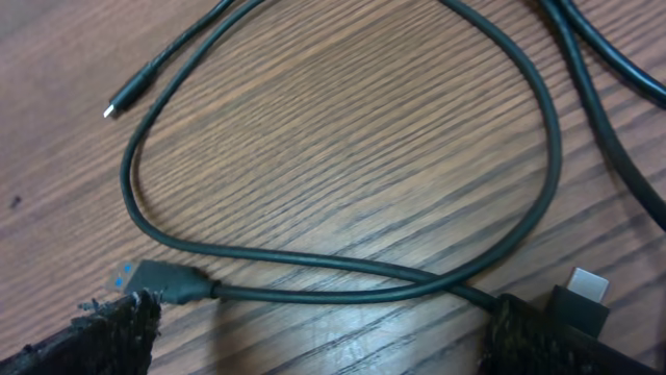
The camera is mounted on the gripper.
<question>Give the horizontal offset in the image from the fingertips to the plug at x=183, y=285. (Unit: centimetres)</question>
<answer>5.3 centimetres to the left</answer>
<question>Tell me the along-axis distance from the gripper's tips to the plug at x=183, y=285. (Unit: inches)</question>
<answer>0.9 inches</answer>
